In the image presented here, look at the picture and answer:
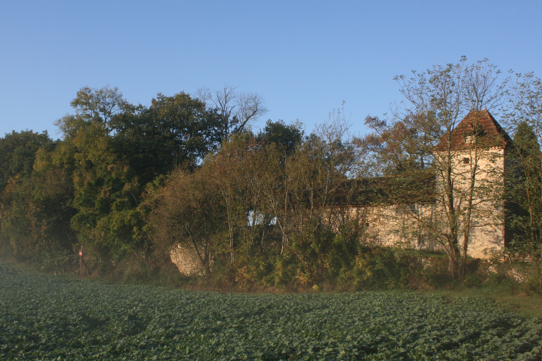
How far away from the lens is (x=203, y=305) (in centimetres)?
1681

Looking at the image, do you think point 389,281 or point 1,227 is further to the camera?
point 1,227

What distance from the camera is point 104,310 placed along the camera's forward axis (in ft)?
49.6

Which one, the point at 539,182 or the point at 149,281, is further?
the point at 149,281

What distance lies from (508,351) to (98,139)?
2957cm

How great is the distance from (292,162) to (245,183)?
3.11 metres

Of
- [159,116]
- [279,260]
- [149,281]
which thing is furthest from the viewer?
[159,116]

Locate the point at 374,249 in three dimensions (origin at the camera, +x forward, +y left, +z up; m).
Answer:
(21.81, -5.34, -3.56)

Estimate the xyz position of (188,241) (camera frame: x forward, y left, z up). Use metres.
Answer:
(26.46, 5.43, -4.00)

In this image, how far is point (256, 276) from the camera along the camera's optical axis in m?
23.3

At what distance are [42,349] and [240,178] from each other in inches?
607

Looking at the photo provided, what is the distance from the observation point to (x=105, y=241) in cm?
2956

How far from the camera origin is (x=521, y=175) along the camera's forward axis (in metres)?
19.7

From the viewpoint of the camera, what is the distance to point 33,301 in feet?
56.8

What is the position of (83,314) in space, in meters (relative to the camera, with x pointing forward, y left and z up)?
(14.35, 6.80, -4.86)

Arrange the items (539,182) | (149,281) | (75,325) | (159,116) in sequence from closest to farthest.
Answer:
(75,325)
(539,182)
(149,281)
(159,116)

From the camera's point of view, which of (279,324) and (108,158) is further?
(108,158)

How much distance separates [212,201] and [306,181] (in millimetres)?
6296

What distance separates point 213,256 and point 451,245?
45.0ft

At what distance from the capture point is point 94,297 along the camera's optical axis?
61.8 feet

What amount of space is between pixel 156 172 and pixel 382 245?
63.1ft

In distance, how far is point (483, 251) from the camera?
20.9 meters

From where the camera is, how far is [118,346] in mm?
10091
